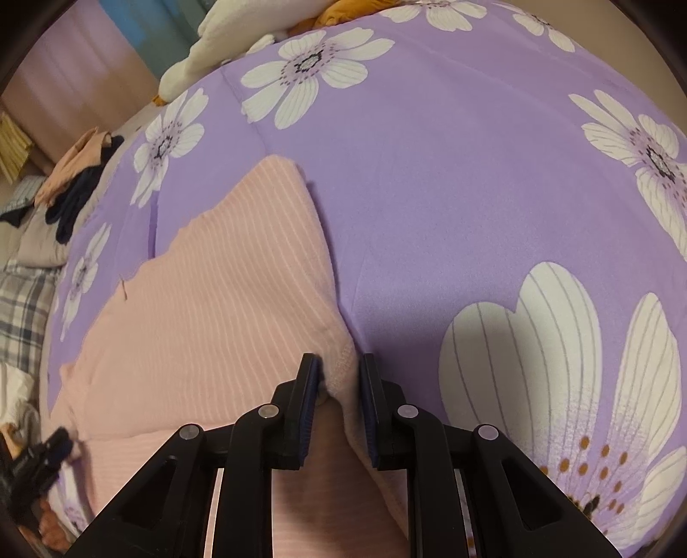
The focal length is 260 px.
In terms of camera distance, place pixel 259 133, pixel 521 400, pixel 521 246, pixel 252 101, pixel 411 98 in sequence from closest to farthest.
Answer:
1. pixel 521 400
2. pixel 521 246
3. pixel 411 98
4. pixel 259 133
5. pixel 252 101

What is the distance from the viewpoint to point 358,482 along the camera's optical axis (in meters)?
0.089

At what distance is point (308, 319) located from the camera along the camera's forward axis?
0.397 feet

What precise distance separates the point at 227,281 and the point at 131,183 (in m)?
0.491

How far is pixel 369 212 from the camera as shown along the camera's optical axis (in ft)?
0.499

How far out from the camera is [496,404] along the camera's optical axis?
0.090m

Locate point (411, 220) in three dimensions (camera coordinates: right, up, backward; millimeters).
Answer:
(38, 41, -140)

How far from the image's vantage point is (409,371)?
109 millimetres

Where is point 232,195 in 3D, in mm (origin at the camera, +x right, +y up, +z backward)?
(-76, 69, -162)

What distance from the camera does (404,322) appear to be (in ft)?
0.390

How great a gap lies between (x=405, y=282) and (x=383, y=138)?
0.404 ft

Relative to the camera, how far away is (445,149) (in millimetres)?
152

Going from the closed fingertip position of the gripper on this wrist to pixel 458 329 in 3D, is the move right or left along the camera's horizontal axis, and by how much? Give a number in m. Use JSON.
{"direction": "right", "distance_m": 0.050}

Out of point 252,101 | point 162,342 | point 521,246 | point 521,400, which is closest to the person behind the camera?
point 521,400

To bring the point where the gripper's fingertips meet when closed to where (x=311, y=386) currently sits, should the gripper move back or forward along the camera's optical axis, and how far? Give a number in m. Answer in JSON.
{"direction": "back", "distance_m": 0.035}

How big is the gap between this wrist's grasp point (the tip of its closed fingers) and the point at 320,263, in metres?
0.054

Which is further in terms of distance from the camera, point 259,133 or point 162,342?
point 259,133

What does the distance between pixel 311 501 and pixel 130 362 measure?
0.617ft

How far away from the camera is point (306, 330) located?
0.120 m

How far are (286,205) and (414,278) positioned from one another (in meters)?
0.081

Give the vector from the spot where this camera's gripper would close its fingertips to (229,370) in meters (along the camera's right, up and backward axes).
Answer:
(-0.062, -0.005, -0.001)

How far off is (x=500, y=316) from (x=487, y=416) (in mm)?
45

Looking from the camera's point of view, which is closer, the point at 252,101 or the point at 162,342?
the point at 162,342

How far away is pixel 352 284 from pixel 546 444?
124 mm

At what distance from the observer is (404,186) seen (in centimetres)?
15.1

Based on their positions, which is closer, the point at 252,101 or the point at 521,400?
the point at 521,400

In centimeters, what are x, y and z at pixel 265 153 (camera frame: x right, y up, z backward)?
(-7.8, 14.2, -23.0)
